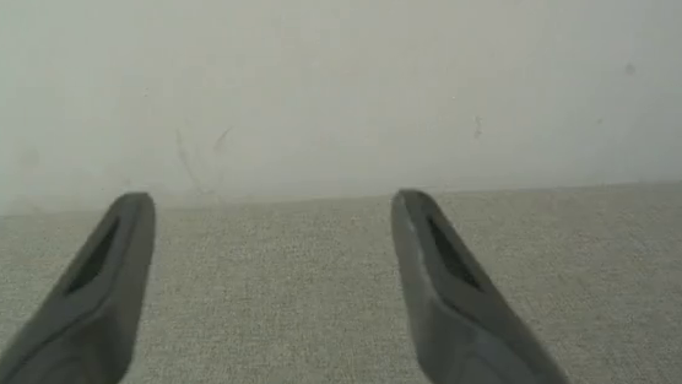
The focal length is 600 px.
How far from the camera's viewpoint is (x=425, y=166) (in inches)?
20.59

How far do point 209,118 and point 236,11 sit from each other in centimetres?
9.2

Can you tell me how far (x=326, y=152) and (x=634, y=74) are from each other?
0.836ft

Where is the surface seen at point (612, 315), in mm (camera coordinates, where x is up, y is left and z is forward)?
(-56, -123, 293)

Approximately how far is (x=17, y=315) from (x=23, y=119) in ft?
0.68

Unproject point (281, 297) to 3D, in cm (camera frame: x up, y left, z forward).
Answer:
(-5.4, 3.1, 32.0)

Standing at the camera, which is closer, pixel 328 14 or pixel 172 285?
pixel 172 285

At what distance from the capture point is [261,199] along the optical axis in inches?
20.65

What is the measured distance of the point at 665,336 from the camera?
28.0 centimetres

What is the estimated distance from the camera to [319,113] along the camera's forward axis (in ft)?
1.59

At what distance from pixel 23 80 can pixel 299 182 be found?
236mm

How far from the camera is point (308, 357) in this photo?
0.28 metres

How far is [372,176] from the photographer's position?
0.52 m

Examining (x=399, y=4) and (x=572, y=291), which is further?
(x=399, y=4)

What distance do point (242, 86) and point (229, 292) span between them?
19.5 centimetres

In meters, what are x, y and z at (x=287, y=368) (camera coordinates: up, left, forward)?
(-0.077, 0.024, 0.277)

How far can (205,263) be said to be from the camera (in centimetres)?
35.1

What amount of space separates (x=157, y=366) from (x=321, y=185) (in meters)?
0.27

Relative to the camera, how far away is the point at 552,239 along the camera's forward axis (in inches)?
13.72

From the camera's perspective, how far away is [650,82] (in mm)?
498
